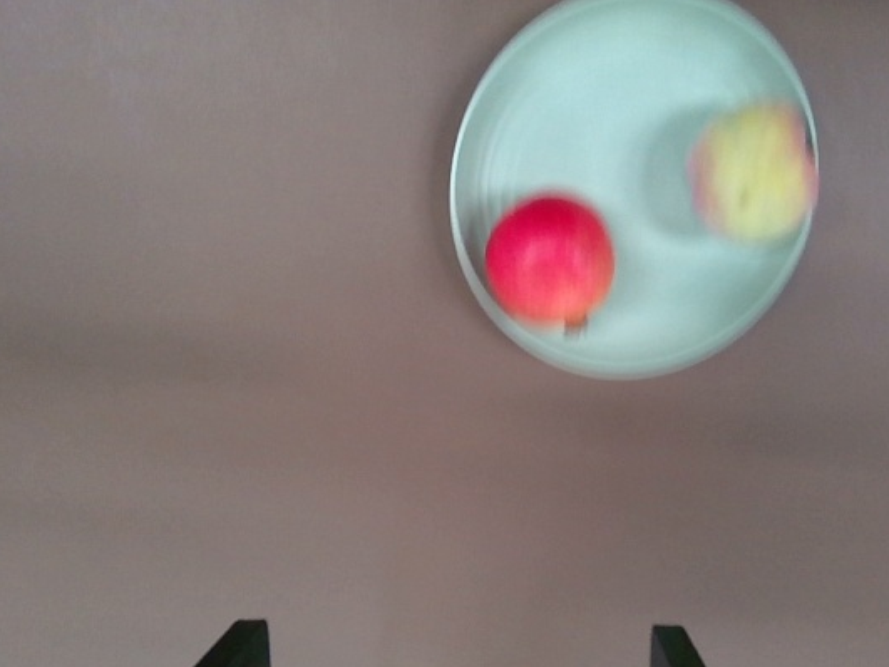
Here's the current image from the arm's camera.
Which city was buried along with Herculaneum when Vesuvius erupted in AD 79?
Pompeii
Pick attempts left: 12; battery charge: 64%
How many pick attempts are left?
12 pick attempts
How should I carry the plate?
Keep it level and move it slowly so that nothing on it rolls off.
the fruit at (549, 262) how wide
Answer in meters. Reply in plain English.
Something like 0.078 m.
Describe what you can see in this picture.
A red pomegranate and a blurry yellow and red fruit sit on a pale green plate on a brownish-grey surface, with two dark gripper tips at the bottom edge.
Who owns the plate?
I can't tell from the photo who owns it.
